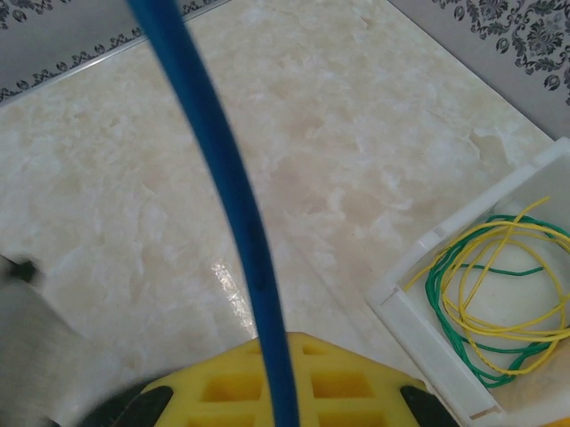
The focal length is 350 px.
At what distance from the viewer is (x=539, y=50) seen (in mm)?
314

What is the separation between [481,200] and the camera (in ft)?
0.79

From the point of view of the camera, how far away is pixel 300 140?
0.37 metres

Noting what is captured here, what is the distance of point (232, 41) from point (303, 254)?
297 millimetres

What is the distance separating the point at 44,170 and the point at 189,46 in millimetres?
434

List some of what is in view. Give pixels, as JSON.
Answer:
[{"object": "white tray", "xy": [419, 311]}, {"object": "blue cable", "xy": [227, 178]}]

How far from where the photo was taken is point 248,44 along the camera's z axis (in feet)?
1.43

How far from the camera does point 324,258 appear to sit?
31.3cm

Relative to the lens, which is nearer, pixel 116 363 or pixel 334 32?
pixel 116 363

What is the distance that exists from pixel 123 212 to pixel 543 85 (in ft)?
1.39

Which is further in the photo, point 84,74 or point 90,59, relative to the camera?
point 90,59

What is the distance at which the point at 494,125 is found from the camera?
35.3 centimetres

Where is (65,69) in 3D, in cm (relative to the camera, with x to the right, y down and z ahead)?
(-32.6, -21.9, 51.4)

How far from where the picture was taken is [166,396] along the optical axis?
0.06 m

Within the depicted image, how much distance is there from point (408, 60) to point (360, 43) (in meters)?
0.06

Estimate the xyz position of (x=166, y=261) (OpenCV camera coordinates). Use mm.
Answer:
(-111, 41, 326)

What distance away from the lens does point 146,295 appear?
314mm

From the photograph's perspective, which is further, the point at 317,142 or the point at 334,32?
the point at 334,32
